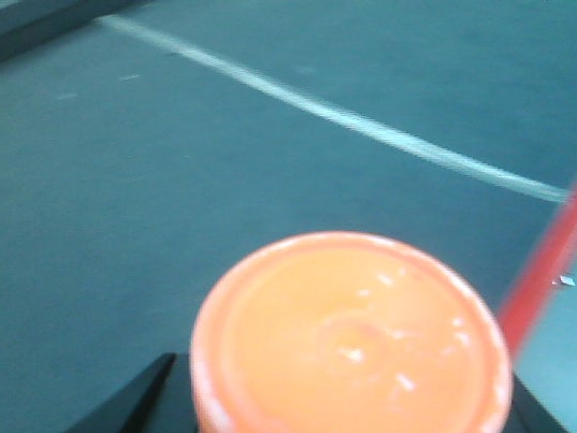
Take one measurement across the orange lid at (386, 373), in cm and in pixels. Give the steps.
True size ~ 5.0 cm
Opposite edges: (191, 373), (511, 373)
Apparent size = 511 - 191 = 320 px
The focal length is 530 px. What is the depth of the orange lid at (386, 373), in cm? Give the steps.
Depth = focal length * true size / apparent size = 530 * 5.0 / 320 = 8.3 cm
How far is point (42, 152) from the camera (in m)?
0.709
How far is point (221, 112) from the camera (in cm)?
76.9
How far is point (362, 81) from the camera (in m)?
0.815
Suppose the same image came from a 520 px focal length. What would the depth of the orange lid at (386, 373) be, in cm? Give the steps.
Depth = focal length * true size / apparent size = 520 * 5.0 / 320 = 8.1 cm
